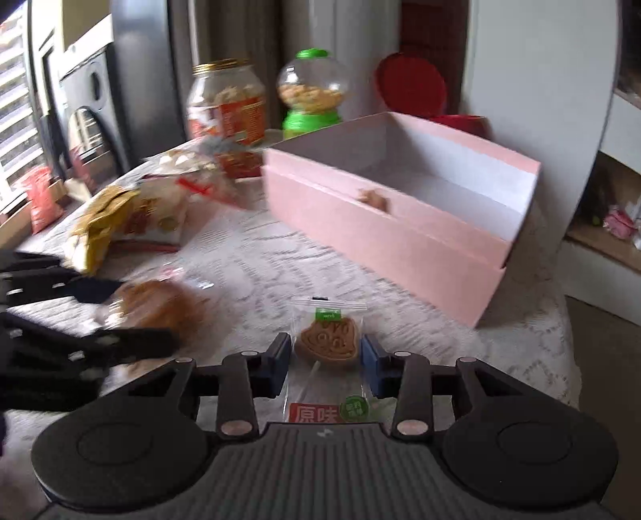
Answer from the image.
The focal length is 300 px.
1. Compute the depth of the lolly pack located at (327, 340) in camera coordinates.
That's 13.7cm.
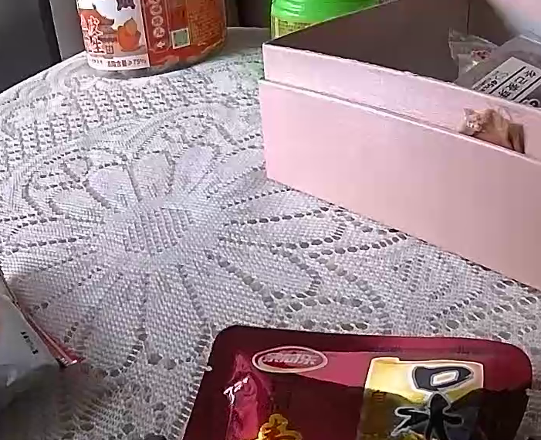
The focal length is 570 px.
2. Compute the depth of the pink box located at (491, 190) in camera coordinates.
That's 18.5cm.
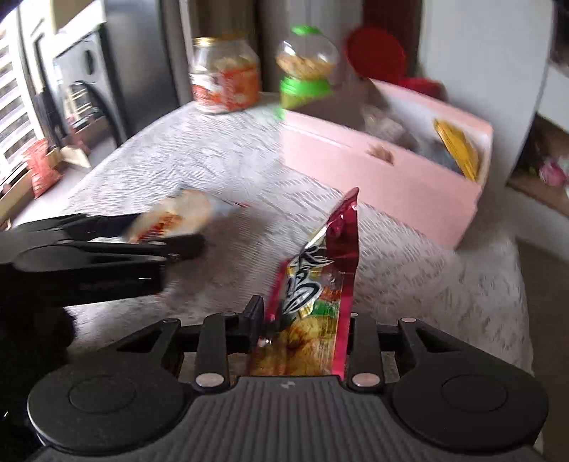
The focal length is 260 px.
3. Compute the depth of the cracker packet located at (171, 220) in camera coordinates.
That's 20.1cm.
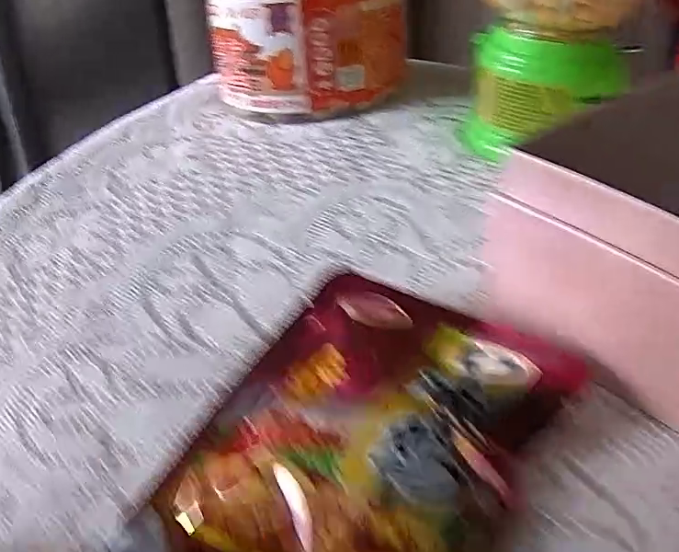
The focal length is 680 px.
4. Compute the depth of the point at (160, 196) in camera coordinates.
That's 33.2cm.
